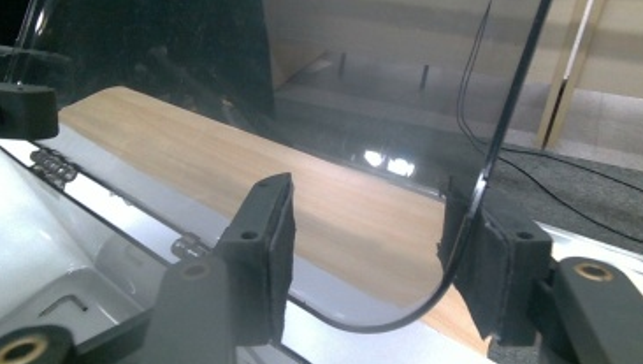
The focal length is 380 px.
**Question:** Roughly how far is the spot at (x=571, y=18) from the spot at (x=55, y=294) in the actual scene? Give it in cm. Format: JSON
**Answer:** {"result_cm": 122.1}

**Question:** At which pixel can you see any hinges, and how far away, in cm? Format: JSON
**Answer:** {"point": [48, 164], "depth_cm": 16.9}

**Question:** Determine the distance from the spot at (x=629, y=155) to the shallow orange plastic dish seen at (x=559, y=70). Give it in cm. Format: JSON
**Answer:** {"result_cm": null}

